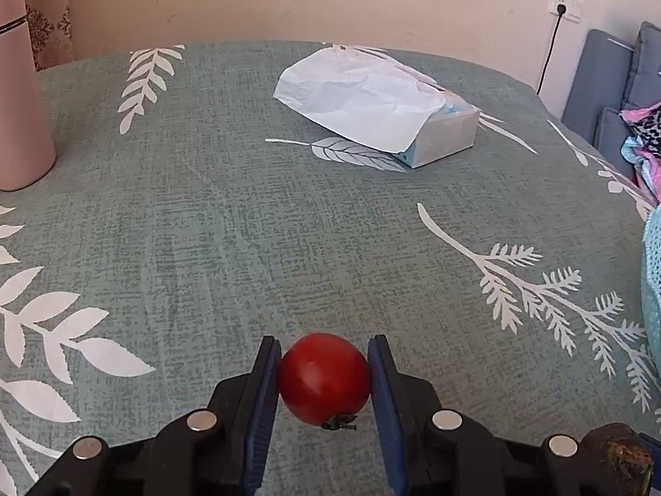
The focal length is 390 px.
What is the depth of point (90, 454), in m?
0.063
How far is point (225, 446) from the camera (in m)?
0.074
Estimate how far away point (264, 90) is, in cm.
35.5
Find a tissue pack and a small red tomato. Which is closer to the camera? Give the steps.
Tissue pack: pixel (384, 110), depth ≈ 26.8 cm
Small red tomato: pixel (324, 377), depth ≈ 10.7 cm
Depths: 10.7 < 26.8
Closer: small red tomato
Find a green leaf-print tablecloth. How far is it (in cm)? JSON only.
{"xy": [202, 242], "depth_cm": 21.4}
